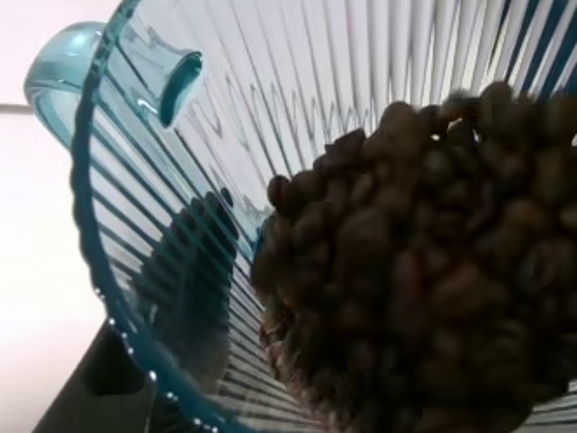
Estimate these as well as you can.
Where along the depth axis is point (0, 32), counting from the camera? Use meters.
About 0.278 meters.
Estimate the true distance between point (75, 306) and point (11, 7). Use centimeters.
About 23.6 centimeters.
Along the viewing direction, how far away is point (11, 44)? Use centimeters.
About 28.3 centimeters.
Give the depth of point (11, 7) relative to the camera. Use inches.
About 10.7 inches.
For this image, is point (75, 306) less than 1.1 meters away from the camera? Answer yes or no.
Yes.
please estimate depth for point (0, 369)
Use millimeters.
About 472 millimeters.
